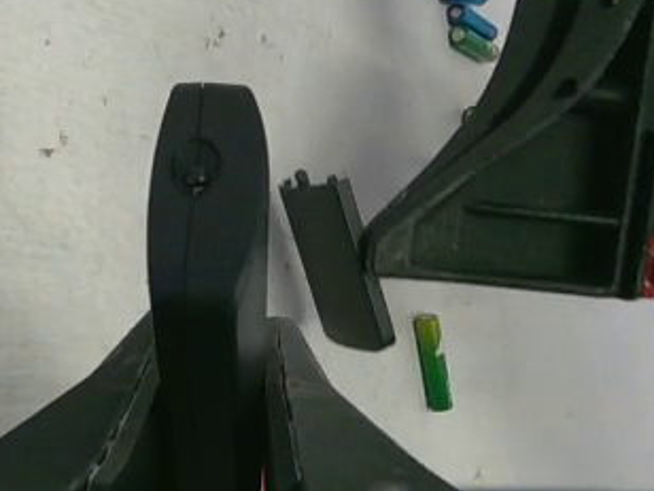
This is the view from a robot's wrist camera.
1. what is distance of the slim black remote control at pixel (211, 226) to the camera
3.5 in from the camera.
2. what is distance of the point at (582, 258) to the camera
10.7 in from the camera.
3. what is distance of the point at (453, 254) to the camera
10.2 in from the camera.
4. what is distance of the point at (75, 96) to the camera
8.5 in from the camera.
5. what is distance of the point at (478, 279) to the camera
10.4 in from the camera.
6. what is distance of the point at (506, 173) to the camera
10.2 in from the camera.
